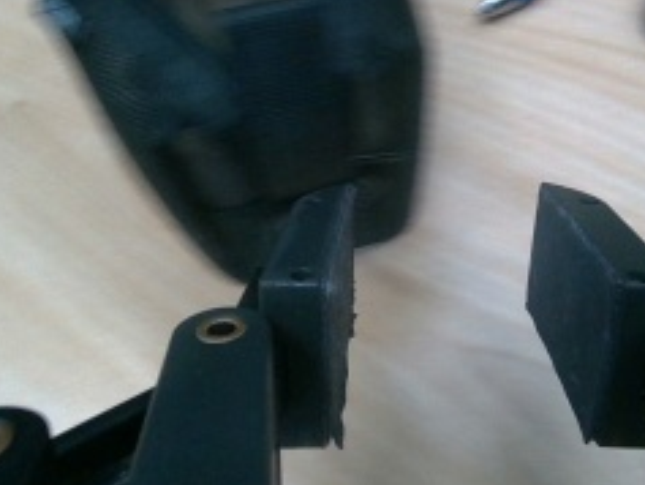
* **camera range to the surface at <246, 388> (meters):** 0.062
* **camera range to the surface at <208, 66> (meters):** 0.121
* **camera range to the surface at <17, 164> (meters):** 0.209
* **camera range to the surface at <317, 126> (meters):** 0.128
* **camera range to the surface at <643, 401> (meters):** 0.074
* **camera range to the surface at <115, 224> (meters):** 0.186
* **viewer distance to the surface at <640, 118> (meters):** 0.176
